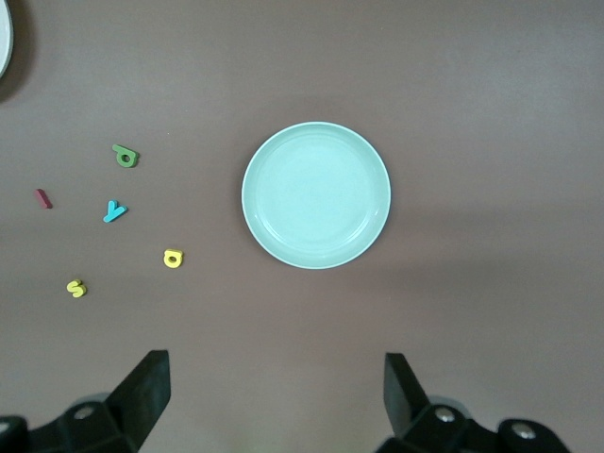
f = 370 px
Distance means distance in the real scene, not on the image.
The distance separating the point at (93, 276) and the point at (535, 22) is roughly 70 cm.
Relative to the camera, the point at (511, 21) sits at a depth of 46 cm.
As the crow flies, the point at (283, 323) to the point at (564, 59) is 53 cm.
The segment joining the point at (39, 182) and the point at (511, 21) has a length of 67 cm.
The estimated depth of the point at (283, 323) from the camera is 56 cm.
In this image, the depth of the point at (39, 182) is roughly 50 cm.
